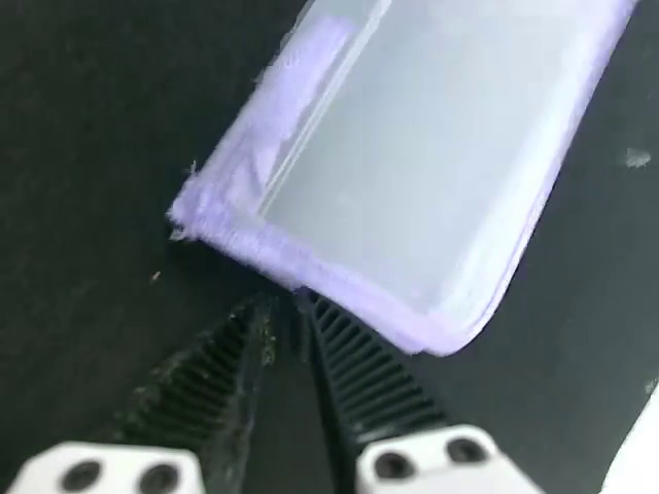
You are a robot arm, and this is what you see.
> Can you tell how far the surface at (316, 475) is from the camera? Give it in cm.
17.6 centimetres.
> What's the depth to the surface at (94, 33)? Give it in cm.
10.3 centimetres.
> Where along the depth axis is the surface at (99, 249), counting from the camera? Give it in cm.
11.3 centimetres.
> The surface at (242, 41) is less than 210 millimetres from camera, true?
Yes.
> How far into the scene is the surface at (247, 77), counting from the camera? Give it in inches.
5.0 inches.
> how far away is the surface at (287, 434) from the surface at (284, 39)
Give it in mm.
126 millimetres.
